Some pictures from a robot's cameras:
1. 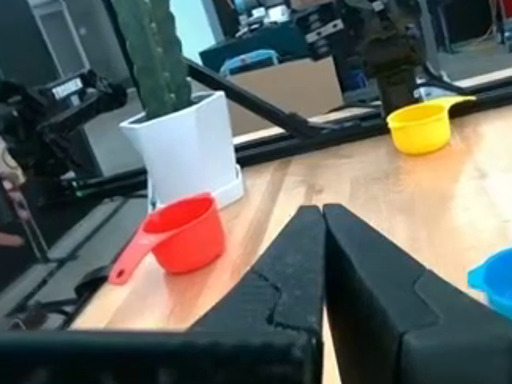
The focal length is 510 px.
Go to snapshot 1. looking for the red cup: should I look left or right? Left.
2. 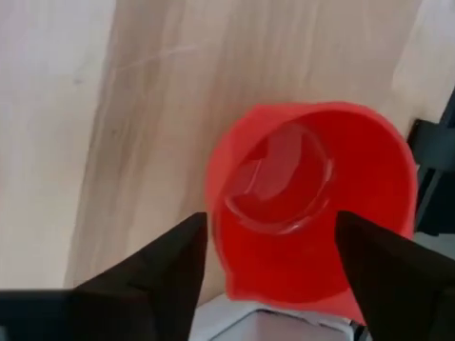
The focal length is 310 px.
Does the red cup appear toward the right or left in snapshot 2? Right.
